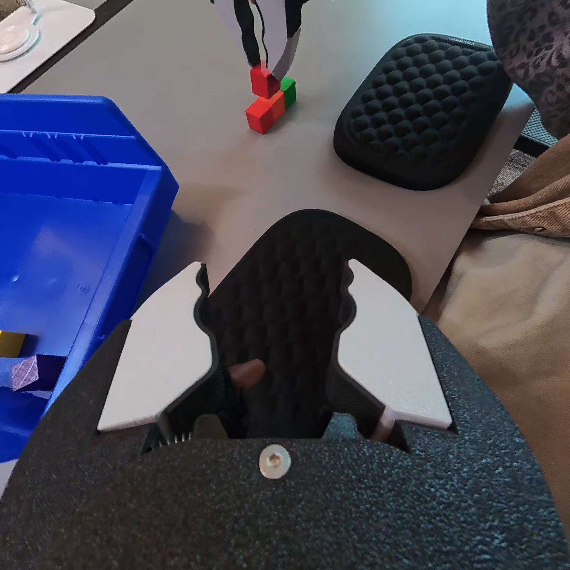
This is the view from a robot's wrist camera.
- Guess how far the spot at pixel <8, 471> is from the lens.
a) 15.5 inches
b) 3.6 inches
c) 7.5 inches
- c)
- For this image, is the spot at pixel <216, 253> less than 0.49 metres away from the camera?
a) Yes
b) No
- a)
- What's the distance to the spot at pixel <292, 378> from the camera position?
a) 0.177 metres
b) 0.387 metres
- a)
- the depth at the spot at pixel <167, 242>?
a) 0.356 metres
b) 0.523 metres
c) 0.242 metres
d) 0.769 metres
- c)
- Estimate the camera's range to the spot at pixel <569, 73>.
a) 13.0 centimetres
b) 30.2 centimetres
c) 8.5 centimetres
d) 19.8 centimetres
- d)
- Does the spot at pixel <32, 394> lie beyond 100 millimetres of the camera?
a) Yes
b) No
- a)
